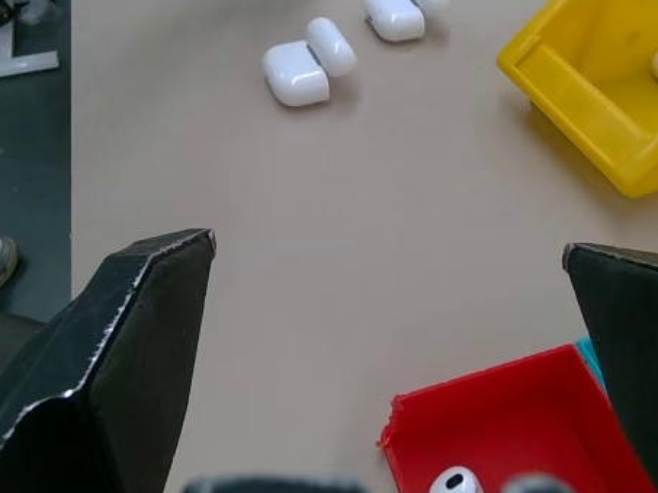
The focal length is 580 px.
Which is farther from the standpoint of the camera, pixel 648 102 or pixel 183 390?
pixel 648 102

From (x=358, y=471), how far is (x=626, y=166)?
7.26 inches

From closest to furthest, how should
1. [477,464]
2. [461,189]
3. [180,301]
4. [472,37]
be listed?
[180,301] < [477,464] < [461,189] < [472,37]

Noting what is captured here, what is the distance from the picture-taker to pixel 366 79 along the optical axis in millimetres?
349

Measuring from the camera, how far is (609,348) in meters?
0.086

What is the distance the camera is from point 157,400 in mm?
72

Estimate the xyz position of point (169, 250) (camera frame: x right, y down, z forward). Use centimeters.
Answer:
(-2.2, 0.1, 8.1)

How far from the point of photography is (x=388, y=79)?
34.9cm

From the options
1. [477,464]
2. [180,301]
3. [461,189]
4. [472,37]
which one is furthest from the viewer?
[472,37]

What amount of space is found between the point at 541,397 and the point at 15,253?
1.019m

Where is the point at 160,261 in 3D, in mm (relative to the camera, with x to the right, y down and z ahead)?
(-22, 2, 77)

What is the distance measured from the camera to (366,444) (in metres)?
0.207

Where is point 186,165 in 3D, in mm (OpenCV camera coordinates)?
(-74, -43, 300)

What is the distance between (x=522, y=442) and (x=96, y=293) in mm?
181

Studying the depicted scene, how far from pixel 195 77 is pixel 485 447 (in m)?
0.263

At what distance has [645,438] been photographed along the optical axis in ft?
0.251

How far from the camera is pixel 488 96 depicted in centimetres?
33.7

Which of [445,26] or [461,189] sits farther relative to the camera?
[445,26]

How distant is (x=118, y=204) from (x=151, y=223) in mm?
22

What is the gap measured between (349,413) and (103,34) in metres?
0.303

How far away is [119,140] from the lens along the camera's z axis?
312 millimetres

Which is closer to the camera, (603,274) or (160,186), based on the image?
(603,274)

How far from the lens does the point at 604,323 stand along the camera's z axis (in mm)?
88
